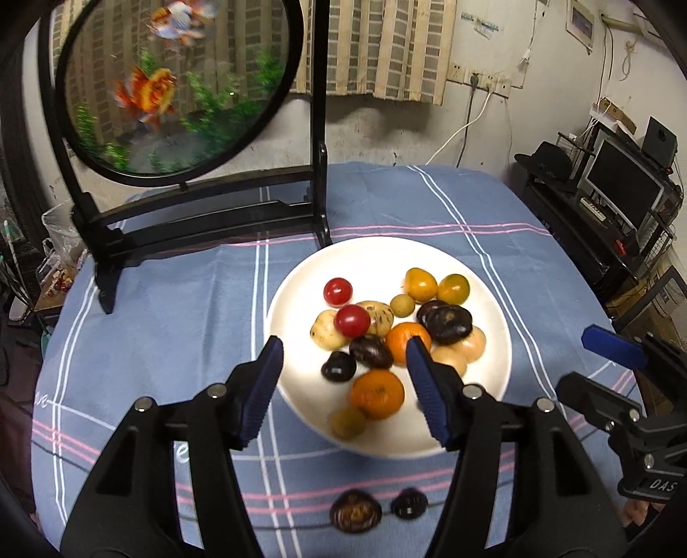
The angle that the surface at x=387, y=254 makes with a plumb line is 60°.
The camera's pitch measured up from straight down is 38°.
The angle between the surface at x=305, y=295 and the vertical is 55°.
